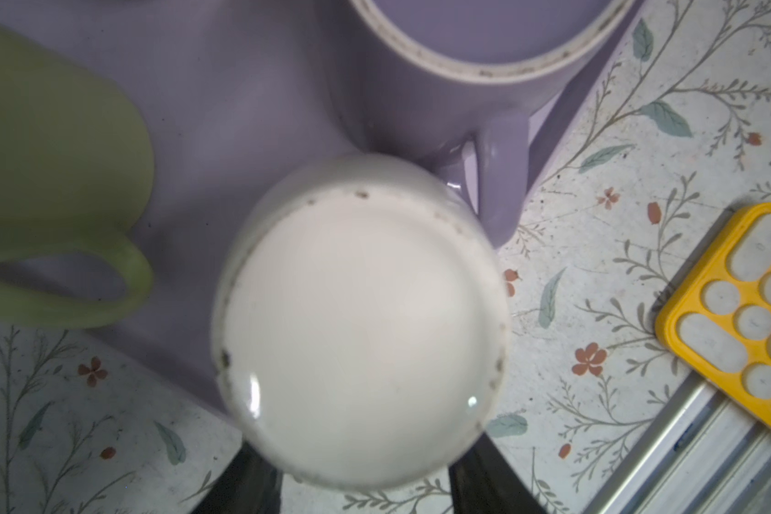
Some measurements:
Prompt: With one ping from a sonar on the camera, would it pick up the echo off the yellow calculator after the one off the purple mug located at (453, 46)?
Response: Yes

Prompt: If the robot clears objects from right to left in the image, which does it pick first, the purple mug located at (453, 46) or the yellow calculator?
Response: The yellow calculator

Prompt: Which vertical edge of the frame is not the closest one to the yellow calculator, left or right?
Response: Left

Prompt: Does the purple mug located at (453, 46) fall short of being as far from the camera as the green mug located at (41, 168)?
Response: Yes

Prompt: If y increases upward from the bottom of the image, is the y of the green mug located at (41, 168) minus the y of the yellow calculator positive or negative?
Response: Positive

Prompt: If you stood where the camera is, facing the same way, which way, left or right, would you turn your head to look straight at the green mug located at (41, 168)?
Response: Left

